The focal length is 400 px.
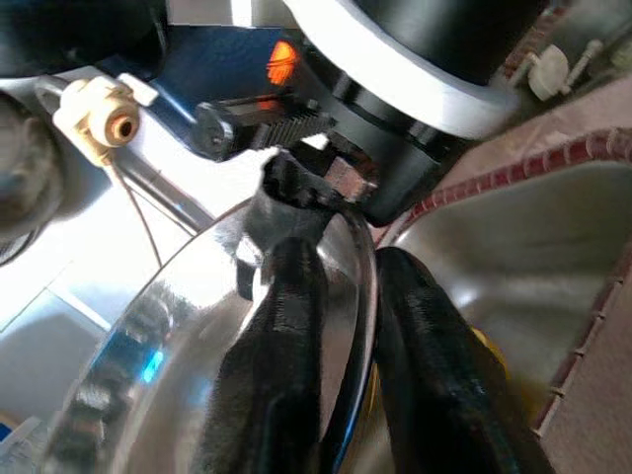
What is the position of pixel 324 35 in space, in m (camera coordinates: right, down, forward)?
(0.002, -0.041, 0.079)

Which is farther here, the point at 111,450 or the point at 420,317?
the point at 111,450

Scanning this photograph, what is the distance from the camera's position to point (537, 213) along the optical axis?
1.148 ft

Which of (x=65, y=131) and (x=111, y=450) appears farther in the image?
(x=65, y=131)

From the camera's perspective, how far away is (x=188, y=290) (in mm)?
208

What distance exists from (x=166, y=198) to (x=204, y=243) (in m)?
0.344

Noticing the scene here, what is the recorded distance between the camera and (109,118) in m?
0.334

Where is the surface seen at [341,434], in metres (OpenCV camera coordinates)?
(0.004, 0.033, 0.066)

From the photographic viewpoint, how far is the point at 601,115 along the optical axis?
286mm

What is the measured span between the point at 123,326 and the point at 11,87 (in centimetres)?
37.2

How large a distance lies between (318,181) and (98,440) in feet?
0.557

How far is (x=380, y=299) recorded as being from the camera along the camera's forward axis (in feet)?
0.277

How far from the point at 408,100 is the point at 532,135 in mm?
344

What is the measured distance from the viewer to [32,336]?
0.467 meters

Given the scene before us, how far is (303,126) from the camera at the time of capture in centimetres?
9.2

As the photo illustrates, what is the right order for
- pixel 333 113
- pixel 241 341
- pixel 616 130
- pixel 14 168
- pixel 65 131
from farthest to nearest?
1. pixel 14 168
2. pixel 65 131
3. pixel 616 130
4. pixel 333 113
5. pixel 241 341

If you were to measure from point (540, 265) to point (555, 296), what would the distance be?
0.111 feet

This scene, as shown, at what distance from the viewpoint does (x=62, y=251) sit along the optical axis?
1.579 feet

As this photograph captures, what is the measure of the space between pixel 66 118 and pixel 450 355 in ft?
1.183

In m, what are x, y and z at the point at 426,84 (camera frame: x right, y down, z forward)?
(0.022, -0.030, 0.078)

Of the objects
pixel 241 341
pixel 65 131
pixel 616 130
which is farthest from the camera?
pixel 65 131

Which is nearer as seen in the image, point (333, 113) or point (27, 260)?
point (333, 113)

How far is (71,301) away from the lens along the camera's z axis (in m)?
0.480
